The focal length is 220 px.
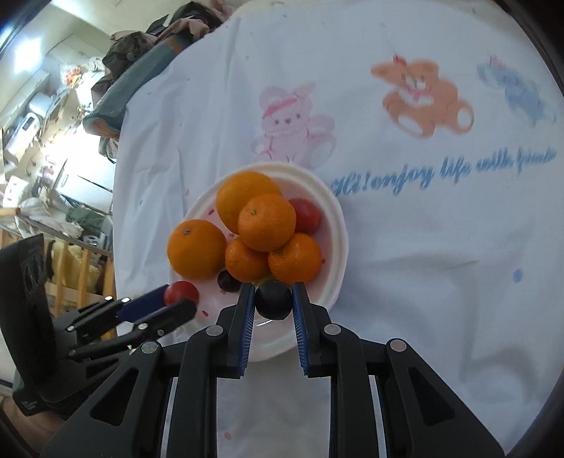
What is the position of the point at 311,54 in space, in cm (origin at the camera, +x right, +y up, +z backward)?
(6.0, 28.5, -25.3)

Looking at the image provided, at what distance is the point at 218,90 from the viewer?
0.327 m

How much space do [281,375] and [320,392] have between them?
0.127 ft

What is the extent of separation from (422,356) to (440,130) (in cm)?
19.3

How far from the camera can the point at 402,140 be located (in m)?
0.160

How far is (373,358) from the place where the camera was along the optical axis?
6.5 cm

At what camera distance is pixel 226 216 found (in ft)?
0.619

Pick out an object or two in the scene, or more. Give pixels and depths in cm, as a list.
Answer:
- orange bear (421, 96): 15.4 cm
- plate (336, 225): 16.5 cm
- dark plum (273, 299): 11.6 cm

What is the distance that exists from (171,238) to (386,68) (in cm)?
32.3

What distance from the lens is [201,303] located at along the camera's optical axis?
21.8cm

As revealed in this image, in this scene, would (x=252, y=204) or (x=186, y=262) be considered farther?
(x=186, y=262)

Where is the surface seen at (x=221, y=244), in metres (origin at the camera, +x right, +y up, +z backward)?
(-0.051, -0.010, -0.211)

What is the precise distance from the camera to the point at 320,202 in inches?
7.09

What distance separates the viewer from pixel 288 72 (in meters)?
0.265

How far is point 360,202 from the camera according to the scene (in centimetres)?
17.3

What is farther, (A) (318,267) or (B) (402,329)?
(A) (318,267)

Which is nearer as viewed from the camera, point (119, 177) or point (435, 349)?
point (435, 349)

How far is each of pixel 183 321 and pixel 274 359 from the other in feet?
0.278
